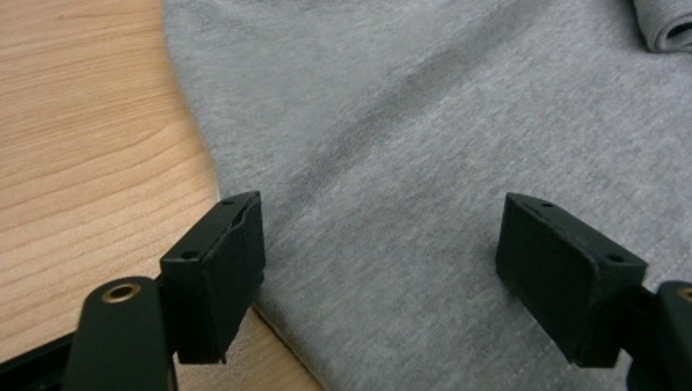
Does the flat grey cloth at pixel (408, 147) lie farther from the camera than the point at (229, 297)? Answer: yes
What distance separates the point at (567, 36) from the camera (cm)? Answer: 15.6 cm
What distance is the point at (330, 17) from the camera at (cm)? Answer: 16.4 cm
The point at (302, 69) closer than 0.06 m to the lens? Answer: no
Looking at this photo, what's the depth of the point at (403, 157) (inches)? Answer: 4.4 in
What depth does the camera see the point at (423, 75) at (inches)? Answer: 5.3 in
